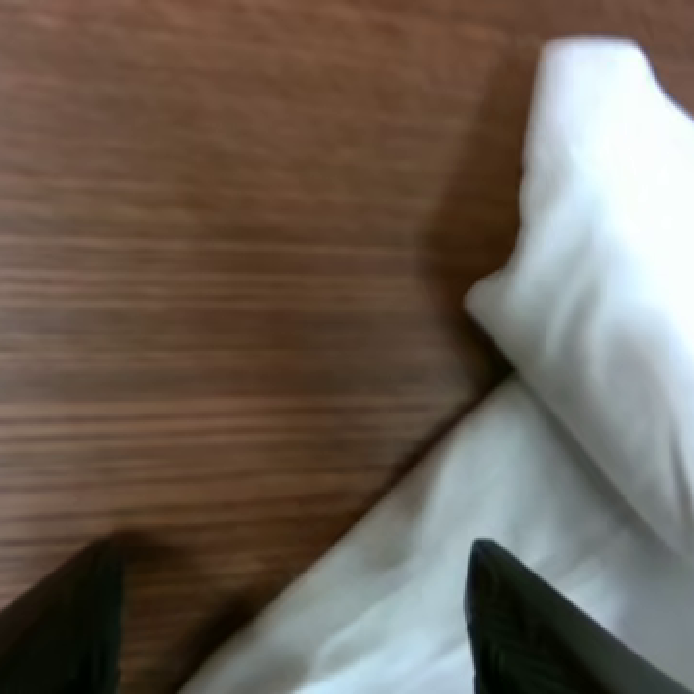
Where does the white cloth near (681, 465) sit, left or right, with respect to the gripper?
right
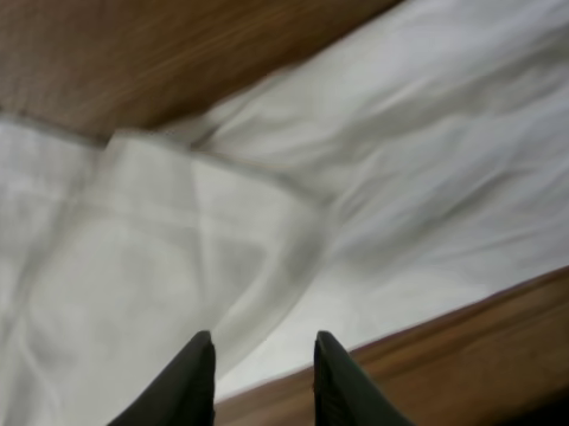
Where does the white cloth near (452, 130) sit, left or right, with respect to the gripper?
right
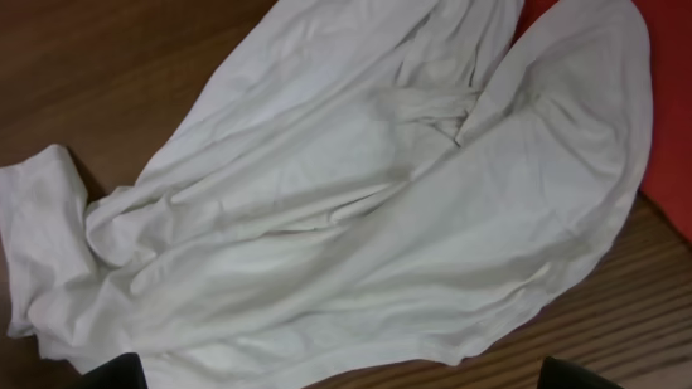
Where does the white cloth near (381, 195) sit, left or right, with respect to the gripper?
right
